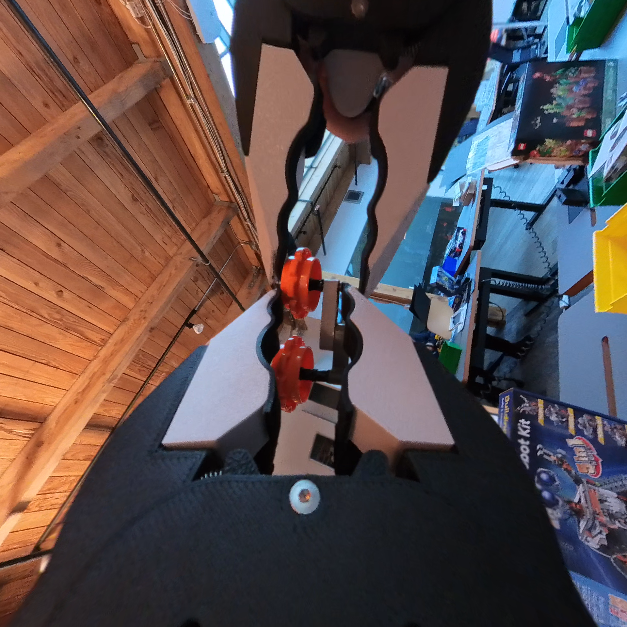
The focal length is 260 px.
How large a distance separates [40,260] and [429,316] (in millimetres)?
2889

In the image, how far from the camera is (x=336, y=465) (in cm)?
395.3

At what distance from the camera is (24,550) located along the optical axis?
208.6 cm

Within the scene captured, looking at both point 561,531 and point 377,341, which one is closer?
point 377,341

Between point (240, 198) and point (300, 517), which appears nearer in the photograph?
point (300, 517)

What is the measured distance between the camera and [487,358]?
10.108 feet

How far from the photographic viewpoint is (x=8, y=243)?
1.597 meters

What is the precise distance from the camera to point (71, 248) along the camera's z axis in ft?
6.198

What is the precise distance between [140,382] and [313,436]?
2.878 metres

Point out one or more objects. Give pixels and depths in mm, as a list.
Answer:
- gear assembly (329, 315): 144 mm

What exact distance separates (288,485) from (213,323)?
12.293 ft

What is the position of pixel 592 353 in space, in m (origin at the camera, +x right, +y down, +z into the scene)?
(0.697, 0.100, 0.657)

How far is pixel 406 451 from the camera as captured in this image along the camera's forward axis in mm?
62

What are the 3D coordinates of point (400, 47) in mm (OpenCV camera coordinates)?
(34, -103, 102)

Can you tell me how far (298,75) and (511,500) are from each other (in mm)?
154

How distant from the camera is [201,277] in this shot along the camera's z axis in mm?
3152

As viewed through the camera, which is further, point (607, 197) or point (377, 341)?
point (607, 197)

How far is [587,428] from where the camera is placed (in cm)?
47.3
